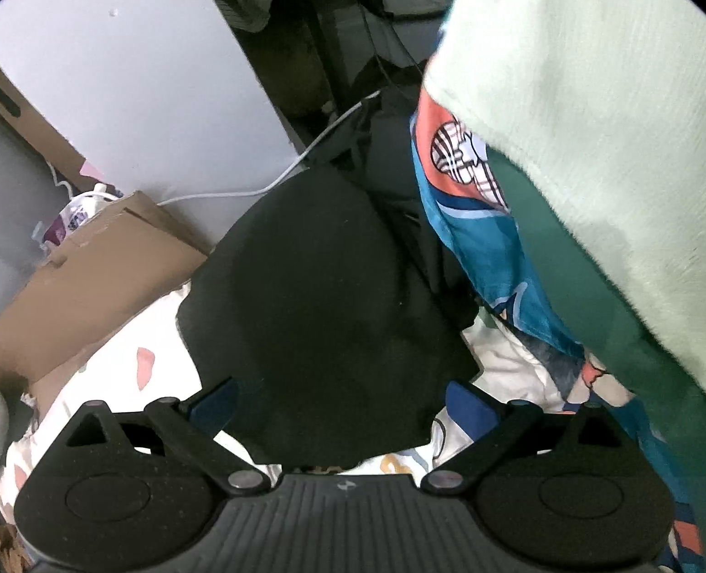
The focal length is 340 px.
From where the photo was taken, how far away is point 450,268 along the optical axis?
32.7 centimetres

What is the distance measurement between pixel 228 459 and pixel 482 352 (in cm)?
34.7

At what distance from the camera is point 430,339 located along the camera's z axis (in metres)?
0.318

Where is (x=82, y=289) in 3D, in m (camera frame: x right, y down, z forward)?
(-0.424, 0.000, 0.403)

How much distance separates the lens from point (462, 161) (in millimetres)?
189

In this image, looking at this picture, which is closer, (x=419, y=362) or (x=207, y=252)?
(x=419, y=362)

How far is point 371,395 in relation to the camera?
1.011 ft

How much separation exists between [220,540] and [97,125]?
1.410 feet

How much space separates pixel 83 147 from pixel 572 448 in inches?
18.97

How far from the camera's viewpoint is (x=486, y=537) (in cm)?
3.9

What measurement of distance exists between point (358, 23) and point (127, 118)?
0.384m

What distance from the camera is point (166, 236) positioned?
16.04 inches

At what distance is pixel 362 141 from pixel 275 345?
281 mm

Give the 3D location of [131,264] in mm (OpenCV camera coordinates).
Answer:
(-322, -35, 415)

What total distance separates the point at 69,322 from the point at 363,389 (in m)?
0.553

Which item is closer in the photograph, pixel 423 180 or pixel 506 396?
pixel 423 180

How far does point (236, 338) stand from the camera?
1.061 feet

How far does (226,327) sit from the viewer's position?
12.97 inches

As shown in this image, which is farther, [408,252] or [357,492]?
[408,252]

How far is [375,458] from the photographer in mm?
334

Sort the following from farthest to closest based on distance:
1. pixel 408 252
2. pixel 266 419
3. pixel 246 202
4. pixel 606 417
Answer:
pixel 246 202
pixel 408 252
pixel 266 419
pixel 606 417

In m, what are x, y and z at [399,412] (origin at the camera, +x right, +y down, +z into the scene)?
(0.045, 0.121, 0.306)

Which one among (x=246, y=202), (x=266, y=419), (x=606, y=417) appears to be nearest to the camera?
(x=606, y=417)
